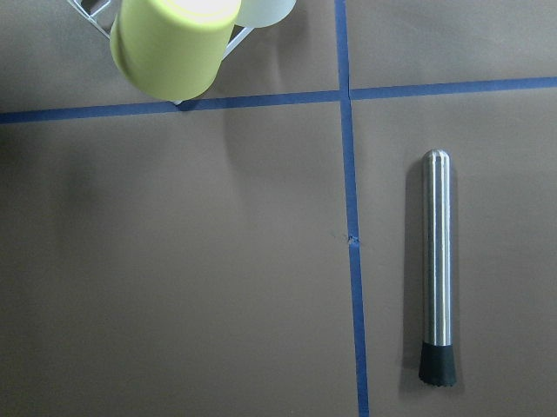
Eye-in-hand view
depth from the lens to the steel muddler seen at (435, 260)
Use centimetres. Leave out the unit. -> 36.5
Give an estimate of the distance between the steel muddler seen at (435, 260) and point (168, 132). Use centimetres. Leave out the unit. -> 26.8
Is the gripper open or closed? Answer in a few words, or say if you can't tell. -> Can't tell from this view.
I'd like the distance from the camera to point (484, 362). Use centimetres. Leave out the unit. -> 37.6
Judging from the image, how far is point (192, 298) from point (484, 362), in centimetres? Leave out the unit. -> 27.8
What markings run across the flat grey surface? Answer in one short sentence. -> Blue lines cross each other on the surface.
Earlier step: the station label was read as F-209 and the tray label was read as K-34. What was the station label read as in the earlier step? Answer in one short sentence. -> The station label was read as F-209.
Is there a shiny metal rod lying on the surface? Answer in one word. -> Yes
